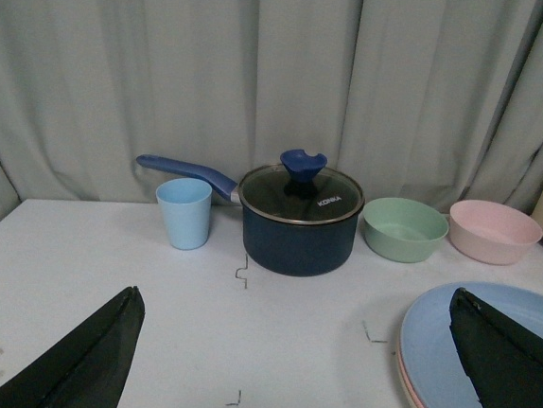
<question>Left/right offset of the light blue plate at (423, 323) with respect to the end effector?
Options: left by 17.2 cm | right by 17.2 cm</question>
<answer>right by 17.2 cm</answer>
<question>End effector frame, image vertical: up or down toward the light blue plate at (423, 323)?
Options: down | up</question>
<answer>down</answer>
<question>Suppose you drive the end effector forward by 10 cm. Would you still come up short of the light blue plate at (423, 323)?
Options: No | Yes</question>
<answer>Yes</answer>
